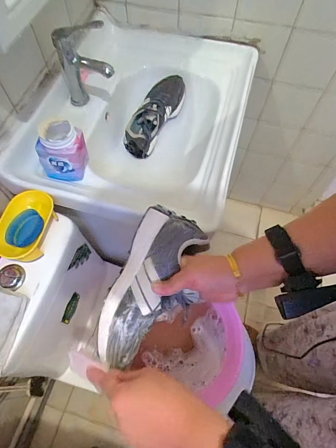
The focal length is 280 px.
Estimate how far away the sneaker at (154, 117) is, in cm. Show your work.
Opposite edges: (181, 77), (129, 153)
Physical size across the view ≈ 26.6 cm
Size in the image = √((181 - 129)² + (153 - 77)²) = 92 px
Distance = focal length × physical size / size in the image = 280 × 26.6 / 92 = 81.0 cm
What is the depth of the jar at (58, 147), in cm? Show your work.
Opposite edges: (61, 120), (61, 181)
Physical size across the view ≈ 13.3 cm
Size in the image = 181 - 120 = 61 px
Distance = focal length × physical size / size in the image = 280 × 13.3 / 61 = 61.0 cm
